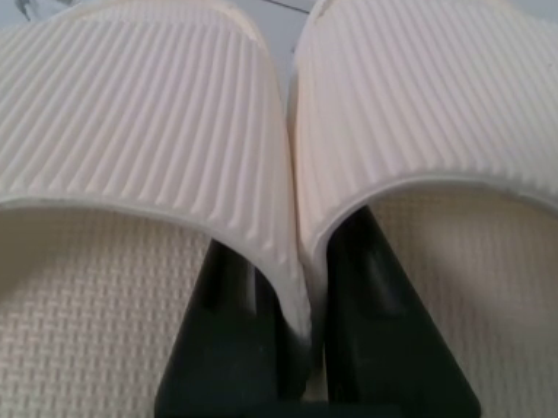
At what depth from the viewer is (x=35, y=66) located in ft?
0.374

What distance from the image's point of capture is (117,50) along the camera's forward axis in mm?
123

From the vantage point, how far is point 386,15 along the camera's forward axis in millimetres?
138

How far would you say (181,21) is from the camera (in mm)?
155

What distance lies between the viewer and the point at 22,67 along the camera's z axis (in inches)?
4.48

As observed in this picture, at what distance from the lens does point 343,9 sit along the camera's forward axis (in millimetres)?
150

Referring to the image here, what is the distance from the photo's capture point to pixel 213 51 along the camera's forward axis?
0.423ft

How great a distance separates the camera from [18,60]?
11.8 cm
